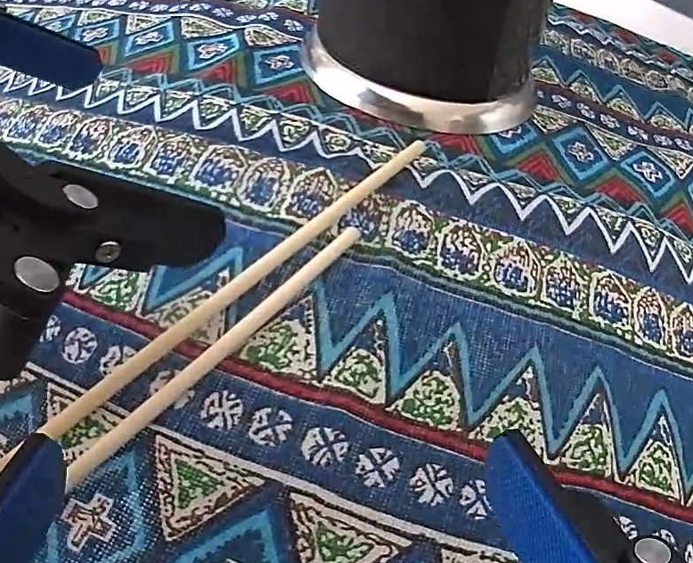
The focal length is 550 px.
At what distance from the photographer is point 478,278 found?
174 millimetres

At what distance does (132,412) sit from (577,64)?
11.86 inches

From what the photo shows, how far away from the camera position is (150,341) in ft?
0.474

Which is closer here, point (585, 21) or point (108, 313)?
point (108, 313)

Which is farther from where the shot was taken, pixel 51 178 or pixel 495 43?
pixel 495 43

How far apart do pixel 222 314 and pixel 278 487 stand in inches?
2.10

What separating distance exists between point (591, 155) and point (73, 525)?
24.3 cm

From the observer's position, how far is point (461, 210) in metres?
0.189

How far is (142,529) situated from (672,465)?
0.489 feet

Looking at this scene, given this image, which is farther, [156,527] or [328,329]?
[328,329]

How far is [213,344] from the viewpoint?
146 millimetres

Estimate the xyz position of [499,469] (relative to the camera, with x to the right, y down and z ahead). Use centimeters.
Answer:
(3.3, 3.9, 10.9)

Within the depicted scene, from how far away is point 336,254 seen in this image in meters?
0.172

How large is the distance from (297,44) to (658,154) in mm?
190

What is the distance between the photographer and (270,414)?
0.448ft

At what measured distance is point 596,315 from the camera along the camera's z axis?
0.171 m

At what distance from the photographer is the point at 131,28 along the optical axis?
0.261 m

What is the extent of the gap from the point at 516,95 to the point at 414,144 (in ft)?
0.221

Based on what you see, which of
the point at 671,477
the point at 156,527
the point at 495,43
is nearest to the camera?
the point at 156,527

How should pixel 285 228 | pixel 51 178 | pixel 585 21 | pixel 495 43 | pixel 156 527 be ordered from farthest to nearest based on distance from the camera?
pixel 585 21
pixel 495 43
pixel 285 228
pixel 156 527
pixel 51 178

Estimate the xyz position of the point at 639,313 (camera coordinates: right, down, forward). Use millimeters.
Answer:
(104, 11, 174)

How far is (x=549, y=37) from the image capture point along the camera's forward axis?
30.7 cm

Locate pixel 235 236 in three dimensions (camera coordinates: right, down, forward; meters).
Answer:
(-0.035, -0.014, 0.173)
